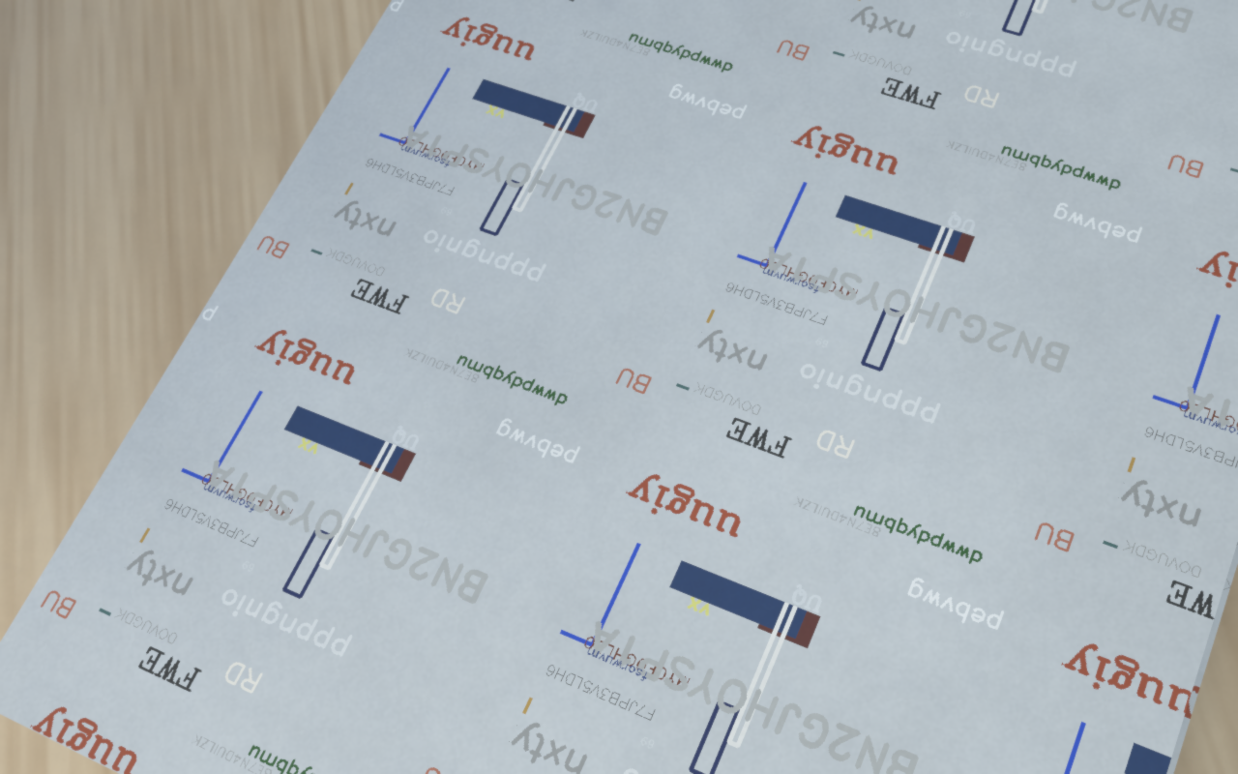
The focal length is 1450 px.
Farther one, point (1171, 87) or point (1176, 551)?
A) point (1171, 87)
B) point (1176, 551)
A
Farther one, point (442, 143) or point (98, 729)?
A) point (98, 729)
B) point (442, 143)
B
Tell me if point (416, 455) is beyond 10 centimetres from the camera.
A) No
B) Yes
B
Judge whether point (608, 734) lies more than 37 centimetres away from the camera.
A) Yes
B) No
B
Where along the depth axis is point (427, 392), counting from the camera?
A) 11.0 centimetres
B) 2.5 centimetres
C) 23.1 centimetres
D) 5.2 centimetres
C
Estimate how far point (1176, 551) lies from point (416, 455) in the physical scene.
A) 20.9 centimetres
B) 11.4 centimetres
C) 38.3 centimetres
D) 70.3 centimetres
B
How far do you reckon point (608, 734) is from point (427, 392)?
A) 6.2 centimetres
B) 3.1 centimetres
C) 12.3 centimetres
A
